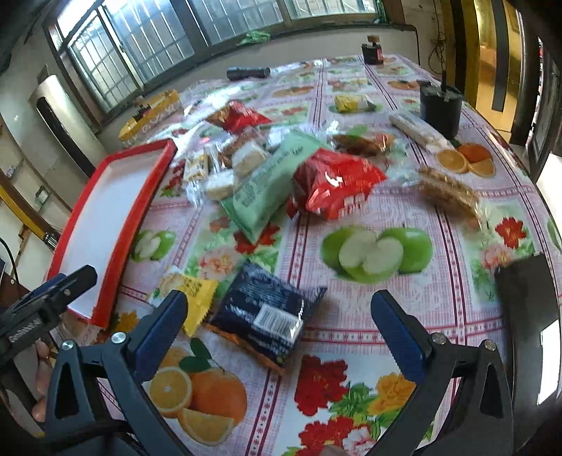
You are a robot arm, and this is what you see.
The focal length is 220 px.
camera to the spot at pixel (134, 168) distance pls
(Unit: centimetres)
31.1 centimetres
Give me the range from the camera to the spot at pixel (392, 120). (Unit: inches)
8.4 inches
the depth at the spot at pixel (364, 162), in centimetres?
13.2 centimetres
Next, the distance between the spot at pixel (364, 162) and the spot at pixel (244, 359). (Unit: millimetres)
153 millimetres
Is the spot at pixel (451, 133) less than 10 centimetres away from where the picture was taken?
No
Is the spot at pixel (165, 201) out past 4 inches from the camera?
Yes
